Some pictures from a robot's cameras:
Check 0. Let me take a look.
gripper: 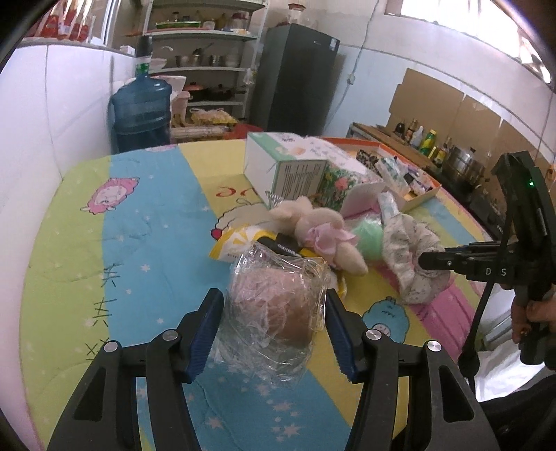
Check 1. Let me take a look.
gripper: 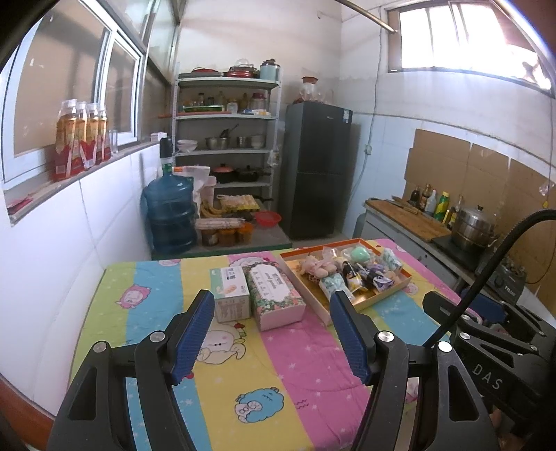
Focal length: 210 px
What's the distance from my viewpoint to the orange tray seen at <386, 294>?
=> Looks like 17.8 in.
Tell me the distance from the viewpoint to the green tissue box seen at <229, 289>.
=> That's 14.5 in.
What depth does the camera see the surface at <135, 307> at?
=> Roughly 14.6 in from the viewpoint.
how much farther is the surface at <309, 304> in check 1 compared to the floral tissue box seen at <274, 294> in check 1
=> Looks like 2.3 in.
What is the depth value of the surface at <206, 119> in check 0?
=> 46.4 in.
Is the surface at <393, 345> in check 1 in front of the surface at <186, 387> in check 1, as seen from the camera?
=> yes
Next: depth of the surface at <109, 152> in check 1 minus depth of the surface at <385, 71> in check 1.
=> About -36.8 in.
